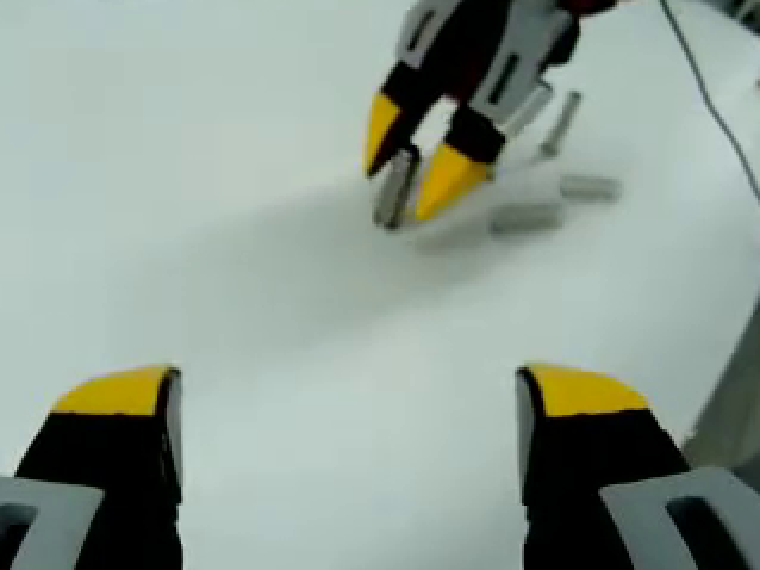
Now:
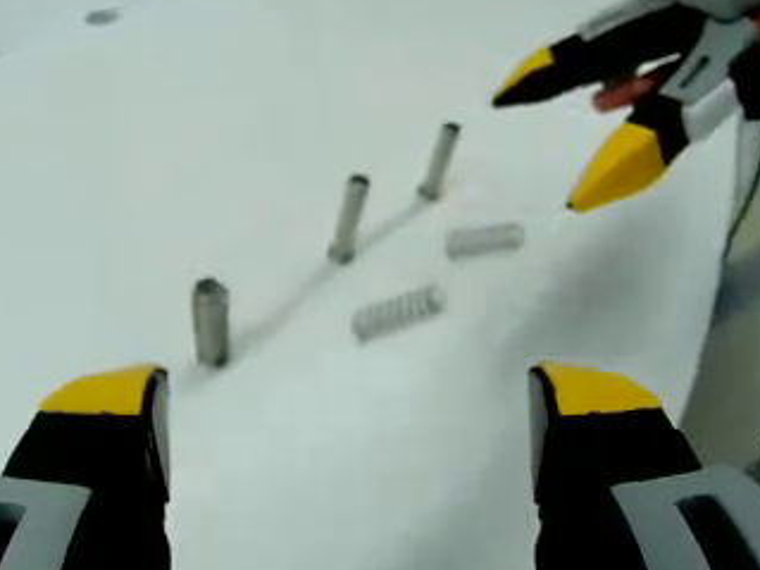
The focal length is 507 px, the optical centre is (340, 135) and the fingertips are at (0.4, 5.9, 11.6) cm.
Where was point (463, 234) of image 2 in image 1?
[576, 179]
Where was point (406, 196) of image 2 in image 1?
[532, 147]
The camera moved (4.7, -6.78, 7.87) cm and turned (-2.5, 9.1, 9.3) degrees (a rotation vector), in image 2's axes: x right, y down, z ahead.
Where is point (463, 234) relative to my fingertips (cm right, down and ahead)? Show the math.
Match in image 1: (576, 179)
Lens distortion: large, but it mostly cancels out here
With the camera's turn undone = (576, 179) rotated by (2.5, -9.1, -9.3) degrees = (486, 125)
Disparity in y = 125 − 234 = -109 px
Pixels from centre = 125 − 135 = -10 px
Depth = (focal length × move down − pixels from centre × move ahead) / disparity = (507 × (-6.78) − (-10) × 7.87) / (-109) = (-3437.46 − (-78.7)) / (-109) = -3358.76 / (-109) = 30.8 cm
Right of the camera ≈ 7.7 cm
Down from the camera ≈ 6.2 cm
Offset = (right, down, depth) − fingertips = (7.7, 6.2, 30.8) − (0.4, 5.9, 11.6) = (7.3, 0.3, 19.2) cm
Between the fingers? no
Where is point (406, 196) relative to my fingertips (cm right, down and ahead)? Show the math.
Match in image 1: (532, 147)
Lens distortion: small
With the camera's turn undone = (532, 147) rotated by (2.5, -9.1, -9.3) degrees = (443, 101)
Disparity in y = 101 − 196 = -95 px
Pixels from centre = 101 − 135 = -34 px
Depth = (focal length × move down − pixels from centre × move ahead) / disparity = (507 × (-6.78) − (-34) × 7.87) / (-95) = (-3437.46 − (-267.58)) / (-95) = -3169.88 / (-95) = 33.4 cm
Right of the camera = (x − centre x) × depth / focal length = (406 − 340) × 33.4 / 507 = 4.3 cm
Down from the camera = (y − centre y) × depth / focal length = (196 − 135) × 33.4 / 507 = 4.0 cm
Offset = (right, down, depth) − fingertips = (4.3, 4.0, 33.4) − (0.4, 5.9, 11.6) = (3.9, -1.9, 21.8) cm
Between the fingers? no
